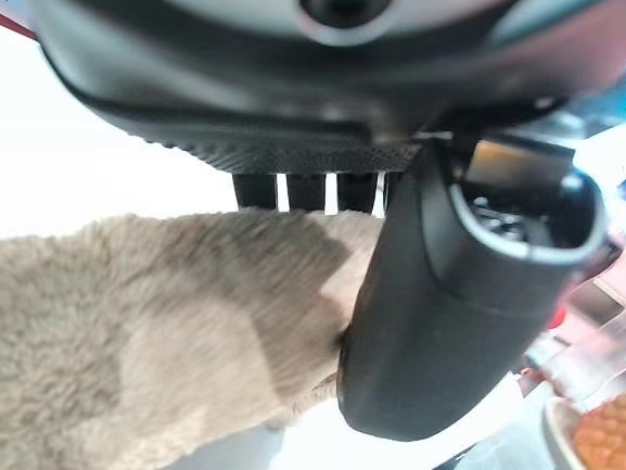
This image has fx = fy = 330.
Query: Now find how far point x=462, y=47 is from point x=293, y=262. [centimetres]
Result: 5.5
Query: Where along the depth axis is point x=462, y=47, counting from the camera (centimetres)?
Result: 4.2
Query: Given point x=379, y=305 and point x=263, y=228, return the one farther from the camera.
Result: point x=263, y=228
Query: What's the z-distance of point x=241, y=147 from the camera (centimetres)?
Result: 6.3
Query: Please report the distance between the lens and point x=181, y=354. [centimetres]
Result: 7.4
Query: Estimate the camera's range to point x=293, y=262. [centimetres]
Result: 8.1
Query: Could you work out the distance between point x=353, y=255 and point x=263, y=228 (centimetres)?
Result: 2.4
